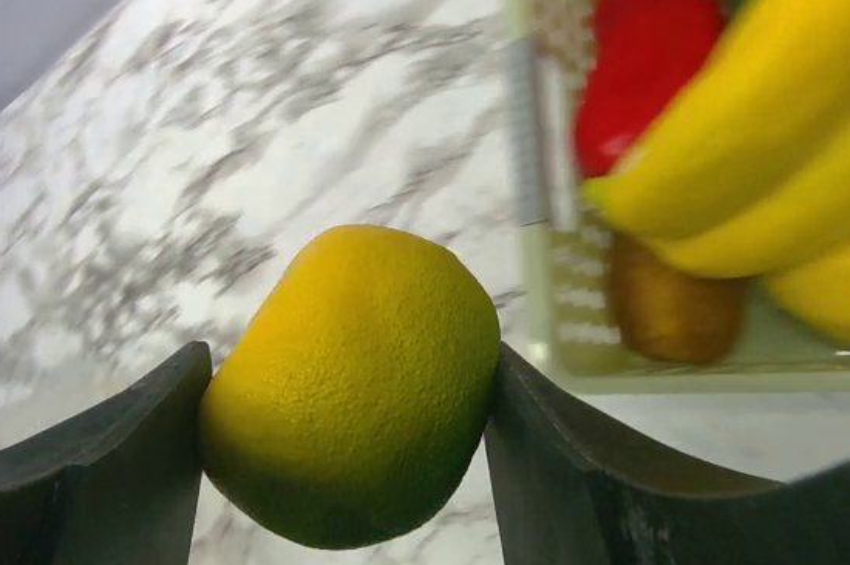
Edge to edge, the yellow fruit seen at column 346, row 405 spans 5.1 centimetres.
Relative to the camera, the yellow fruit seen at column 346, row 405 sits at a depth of 10.5 centimetres.
